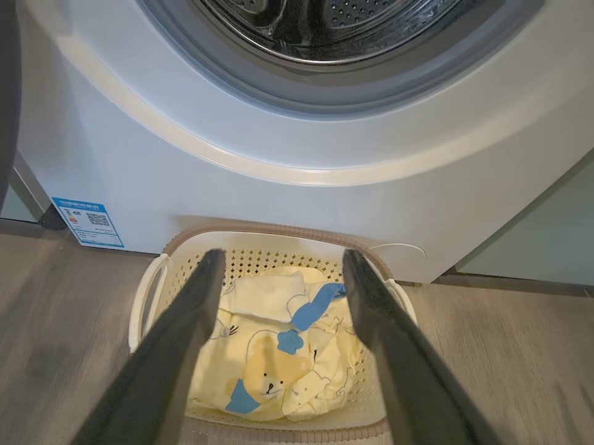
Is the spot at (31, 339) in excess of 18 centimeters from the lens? yes
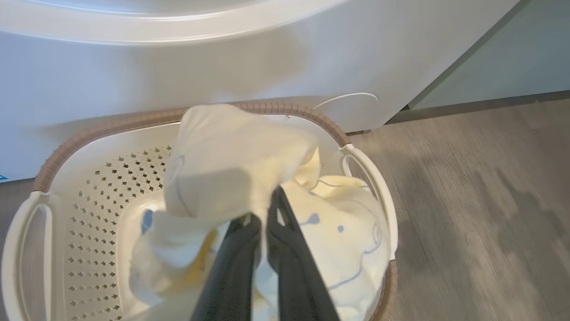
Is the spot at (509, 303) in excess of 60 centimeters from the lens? no
